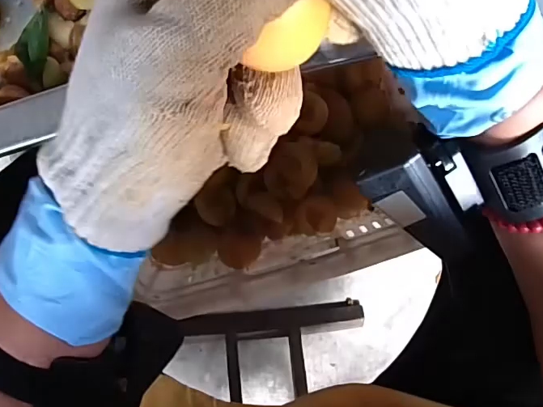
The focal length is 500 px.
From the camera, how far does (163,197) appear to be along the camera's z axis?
17.8 centimetres

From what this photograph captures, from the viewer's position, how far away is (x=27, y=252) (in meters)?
0.17

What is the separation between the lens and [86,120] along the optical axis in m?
0.16

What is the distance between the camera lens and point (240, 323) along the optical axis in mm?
748

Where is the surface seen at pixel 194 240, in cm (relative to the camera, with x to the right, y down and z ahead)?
(-8.9, 4.3, 57.4)

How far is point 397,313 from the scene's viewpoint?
0.78 meters

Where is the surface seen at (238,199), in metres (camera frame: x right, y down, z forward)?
(-0.036, -0.004, 0.554)

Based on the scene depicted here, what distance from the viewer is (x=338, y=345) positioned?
79.9 centimetres

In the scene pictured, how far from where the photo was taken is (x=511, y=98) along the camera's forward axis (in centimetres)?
15.1

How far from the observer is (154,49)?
0.15 m

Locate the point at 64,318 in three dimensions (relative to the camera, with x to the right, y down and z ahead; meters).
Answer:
(-0.082, 0.047, 0.183)

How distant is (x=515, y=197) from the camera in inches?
6.87
